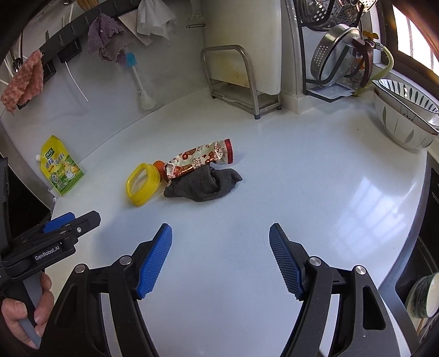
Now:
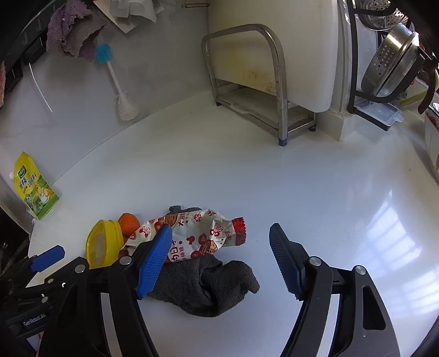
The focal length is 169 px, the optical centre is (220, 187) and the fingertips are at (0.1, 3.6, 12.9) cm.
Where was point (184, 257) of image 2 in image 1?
[201, 163]
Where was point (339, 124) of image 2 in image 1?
[295, 102]
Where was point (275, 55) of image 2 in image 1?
[246, 63]
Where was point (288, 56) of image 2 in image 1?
[253, 63]
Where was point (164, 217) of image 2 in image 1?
[188, 151]
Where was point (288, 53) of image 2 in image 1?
[253, 62]
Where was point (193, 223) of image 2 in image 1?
[205, 149]
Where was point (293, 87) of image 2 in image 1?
[258, 81]
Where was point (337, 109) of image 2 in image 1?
[295, 93]
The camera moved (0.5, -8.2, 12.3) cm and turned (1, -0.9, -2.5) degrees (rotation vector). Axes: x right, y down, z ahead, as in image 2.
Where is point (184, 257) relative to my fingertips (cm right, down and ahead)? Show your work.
Match in image 1: (201, 163)
Lens distortion: small
Without the rotation = (201, 163) rotated by (-1, 0.9, 2.5) degrees = (205, 165)
Shift in y = 165 - 257 = -92 px
Pixels from centre = 165 - 187 = -22 px
Depth = (focal length * move down - pixels from centre * move ahead) / shift = (169 * (-8.2) - (-22) * 12.3) / (-92) = (-1385.8 - (-270.6)) / (-92) = -1115.2 / (-92) = 12.1 cm
Right of the camera ≈ -2.8 cm
Down from the camera ≈ 5.4 cm
Offset = (right, down, depth) - fingertips = (-2.8, 5.4, 12.1) - (0.1, 3.6, 12.9) = (-2.9, 1.8, -0.8) cm
Is that point where the fingertips would close? maybe
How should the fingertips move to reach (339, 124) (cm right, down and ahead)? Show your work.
Match in image 1: (295, 102)
Lens distortion: too large to triangulate
Depth ≈ 19.1 cm
Right of the camera ≈ 17.6 cm
Down from the camera ≈ -9.3 cm
Offset = (right, down, depth) - fingertips = (17.6, -9.3, 19.1) - (0.1, 3.6, 12.9) = (17.5, -12.9, 6.2) cm
Is that point where the fingertips would close? no
